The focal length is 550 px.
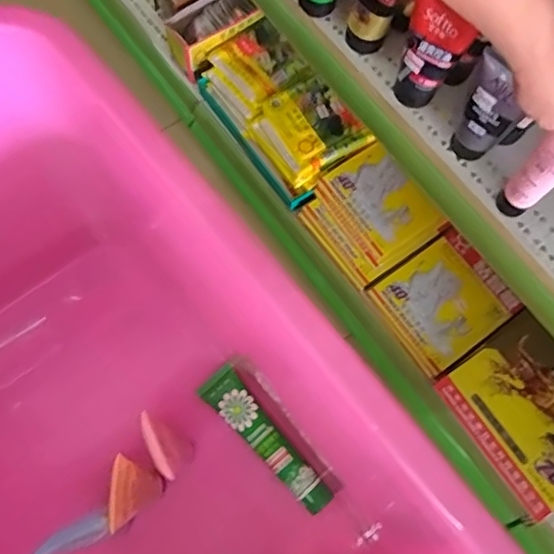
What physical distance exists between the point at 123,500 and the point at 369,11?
0.542 meters

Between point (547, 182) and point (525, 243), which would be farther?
point (525, 243)

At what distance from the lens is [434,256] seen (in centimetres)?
91.2

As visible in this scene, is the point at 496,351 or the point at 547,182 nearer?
the point at 547,182

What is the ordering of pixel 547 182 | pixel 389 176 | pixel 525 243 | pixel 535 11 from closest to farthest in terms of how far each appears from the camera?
pixel 535 11
pixel 547 182
pixel 525 243
pixel 389 176

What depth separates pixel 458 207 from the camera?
2.021ft

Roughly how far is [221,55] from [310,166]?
0.271m

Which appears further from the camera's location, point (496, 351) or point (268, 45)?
point (268, 45)

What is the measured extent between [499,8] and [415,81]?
0.802 ft

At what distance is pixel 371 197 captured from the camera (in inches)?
37.38

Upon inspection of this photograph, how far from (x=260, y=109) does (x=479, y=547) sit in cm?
83.7

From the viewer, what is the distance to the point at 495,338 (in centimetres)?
86.9

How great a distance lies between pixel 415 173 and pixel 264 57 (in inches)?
19.04

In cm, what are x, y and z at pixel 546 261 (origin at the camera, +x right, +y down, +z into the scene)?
(28.7, -1.7, 58.7)

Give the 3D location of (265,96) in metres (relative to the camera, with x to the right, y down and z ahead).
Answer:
(-0.019, -0.316, 0.967)

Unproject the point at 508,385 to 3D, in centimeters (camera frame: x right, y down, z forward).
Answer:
(35.1, 16.4, 83.4)

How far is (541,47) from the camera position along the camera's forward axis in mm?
383

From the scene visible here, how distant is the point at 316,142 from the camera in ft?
3.043

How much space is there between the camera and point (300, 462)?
0.518 meters

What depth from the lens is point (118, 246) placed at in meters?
0.575

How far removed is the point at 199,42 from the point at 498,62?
0.626 m

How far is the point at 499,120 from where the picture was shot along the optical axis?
550mm

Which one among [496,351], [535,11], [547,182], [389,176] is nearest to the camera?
[535,11]
